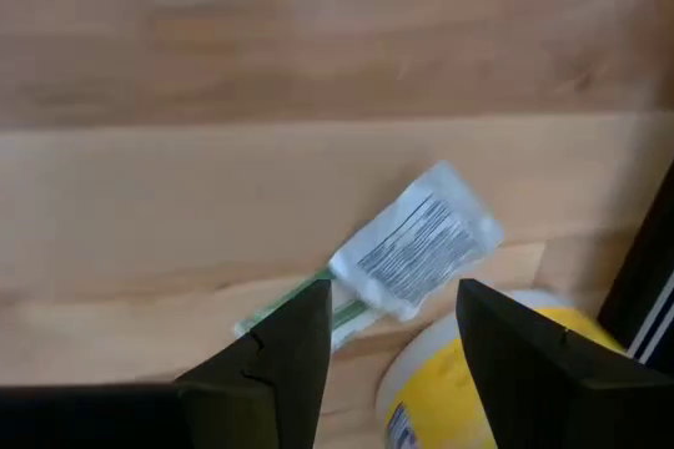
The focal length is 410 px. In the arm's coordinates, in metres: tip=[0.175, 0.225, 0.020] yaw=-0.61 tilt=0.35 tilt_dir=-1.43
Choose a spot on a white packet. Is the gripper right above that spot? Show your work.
White packet: at (416, 253)
Where the gripper would land: (367, 225)
Offset right in the image ~ 0.018 m
Offset up in the image ~ -0.015 m
Image right, in the arm's axes = (cos(yaw), sin(yaw)) = (cos(-0.61), sin(-0.61)) = (0.820, -0.573)
Image up, in the arm's axes = (-sin(yaw), cos(yaw)) = (0.573, 0.820)
Move = offset right * image right + offset up * image up = 0.018 * (0.820, -0.573) + (-0.015) * (0.573, 0.820) = (0.006, -0.023) m
Target = tip + move = (0.175, 0.225) + (0.006, -0.023) = (0.181, 0.202) m
Distance to move = sqrt(0.006**2 + (-0.023)**2) = 0.024 m
Lined up (within 0.02 m)? 0.024 >= 0.02, so no
